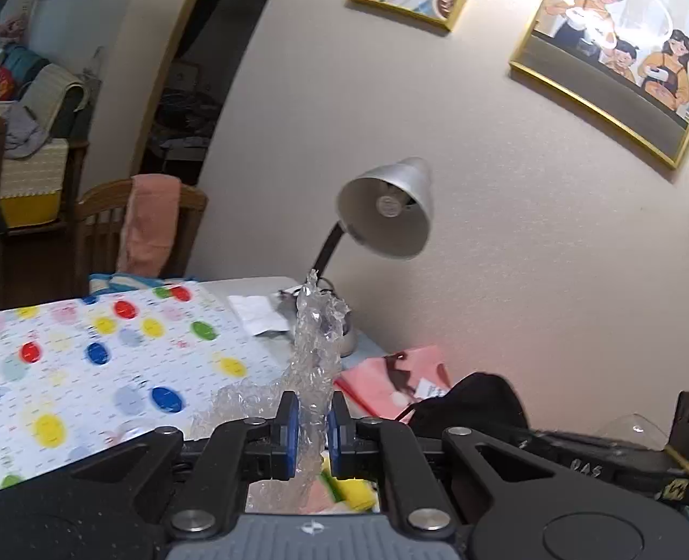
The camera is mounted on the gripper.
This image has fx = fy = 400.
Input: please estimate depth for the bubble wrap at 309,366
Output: I'd say 135 millimeters.
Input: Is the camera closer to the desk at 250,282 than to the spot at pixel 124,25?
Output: yes
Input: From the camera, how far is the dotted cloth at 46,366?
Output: Approximately 437 millimeters.
